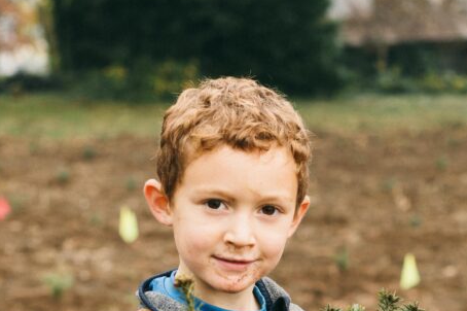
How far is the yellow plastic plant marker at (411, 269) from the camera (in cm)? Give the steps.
Edge pixels: (412, 253), (407, 290)
Physical size parallel to the image plane ≈ 17.6 cm
Size in the image = √((412 − 407)² + (290 − 253)²) = 37 px
Focal length ≈ 960 px
Depth = focal length × physical size / size in the image = 960 × 17.6 / 37 = 456.6 cm
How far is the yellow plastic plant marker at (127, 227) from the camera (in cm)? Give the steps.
Edge pixels: (127, 206), (127, 244)
Physical size parallel to the image plane ≈ 24.8 cm
Size in the image = 244 − 206 = 38 px
Depth = focal length × physical size / size in the image = 960 × 24.8 / 38 = 626.5 cm
